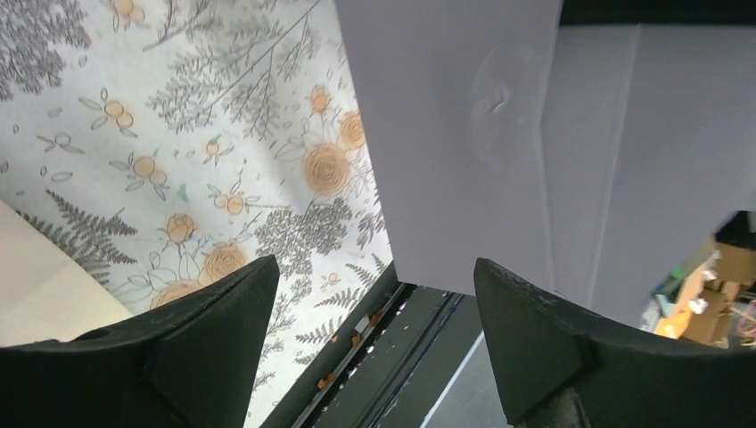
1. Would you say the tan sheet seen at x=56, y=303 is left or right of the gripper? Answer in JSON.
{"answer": "left"}
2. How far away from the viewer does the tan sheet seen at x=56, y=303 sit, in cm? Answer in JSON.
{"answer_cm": 20.8}
